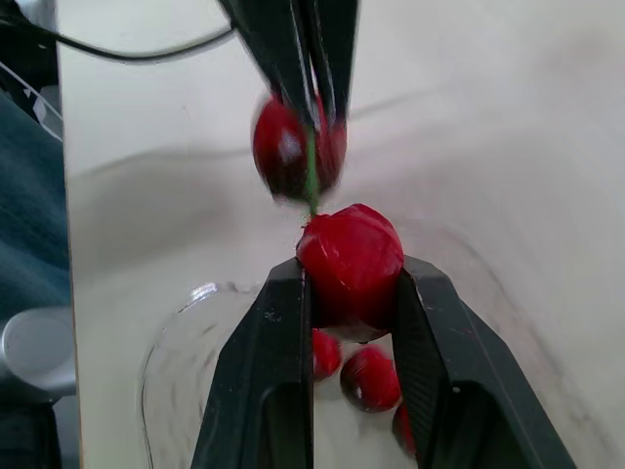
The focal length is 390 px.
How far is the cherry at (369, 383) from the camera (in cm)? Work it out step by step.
Actual size ≈ 3.0 cm
Endpoints: (360, 350), (377, 412)
Size in pixels = √((377 - 360)² + (412 - 350)²) = 64 px
Distance from the camera = focal length × actual size / size in pixels = 390 × 3.0 / 64 = 18.3 cm
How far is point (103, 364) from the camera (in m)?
0.225
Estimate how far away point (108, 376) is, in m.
0.221
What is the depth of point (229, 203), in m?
0.264
